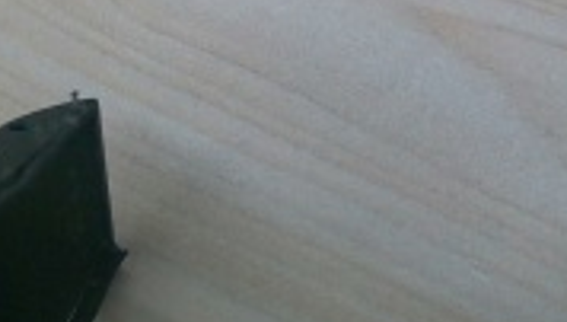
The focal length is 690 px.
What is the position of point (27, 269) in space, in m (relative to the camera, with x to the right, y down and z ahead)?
(-0.025, 0.010, 0.073)

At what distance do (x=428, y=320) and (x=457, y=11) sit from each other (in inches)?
2.02

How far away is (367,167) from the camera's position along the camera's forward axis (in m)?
0.106

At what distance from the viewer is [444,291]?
0.098m

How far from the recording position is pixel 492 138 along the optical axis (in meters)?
0.105

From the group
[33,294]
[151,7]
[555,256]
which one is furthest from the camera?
[151,7]

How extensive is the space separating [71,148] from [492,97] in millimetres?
64

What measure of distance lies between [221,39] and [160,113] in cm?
1.6

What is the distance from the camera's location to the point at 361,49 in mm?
114

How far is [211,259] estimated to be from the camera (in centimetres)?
10.4

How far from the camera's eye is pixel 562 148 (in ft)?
0.339

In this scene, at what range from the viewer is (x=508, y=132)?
10.5cm

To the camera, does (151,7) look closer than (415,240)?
No

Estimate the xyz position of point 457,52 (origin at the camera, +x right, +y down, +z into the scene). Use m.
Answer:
(0.029, -0.018, 0.111)

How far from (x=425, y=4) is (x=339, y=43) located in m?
0.016

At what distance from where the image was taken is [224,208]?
0.106m

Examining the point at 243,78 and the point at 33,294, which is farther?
the point at 243,78

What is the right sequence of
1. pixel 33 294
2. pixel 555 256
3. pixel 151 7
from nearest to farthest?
pixel 33 294, pixel 555 256, pixel 151 7

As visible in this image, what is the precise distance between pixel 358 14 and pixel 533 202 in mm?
42

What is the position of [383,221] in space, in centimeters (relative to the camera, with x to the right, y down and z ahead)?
(1.5, 0.9, 10.3)

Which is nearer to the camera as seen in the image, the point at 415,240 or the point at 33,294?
the point at 33,294

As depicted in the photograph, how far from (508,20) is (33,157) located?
0.255 feet

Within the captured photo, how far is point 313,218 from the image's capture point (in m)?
0.104
